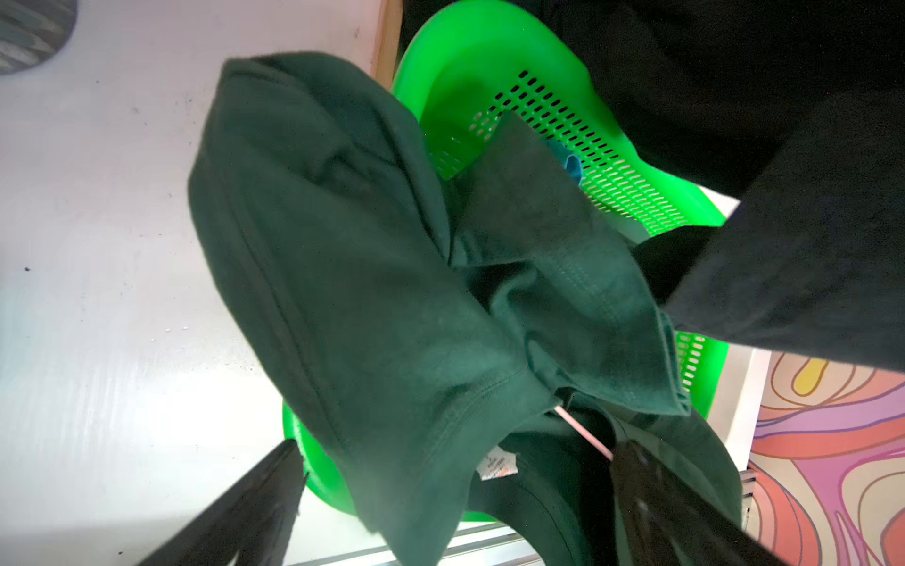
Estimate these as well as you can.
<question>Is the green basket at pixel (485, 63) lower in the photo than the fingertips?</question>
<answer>No</answer>
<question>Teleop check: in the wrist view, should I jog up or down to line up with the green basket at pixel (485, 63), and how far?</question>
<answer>Up by 4.3 inches</answer>
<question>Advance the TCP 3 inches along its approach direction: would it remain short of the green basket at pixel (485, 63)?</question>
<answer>Yes</answer>
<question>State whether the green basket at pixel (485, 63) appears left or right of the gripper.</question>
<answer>Right</answer>
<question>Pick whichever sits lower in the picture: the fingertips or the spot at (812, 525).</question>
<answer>The spot at (812, 525)</answer>
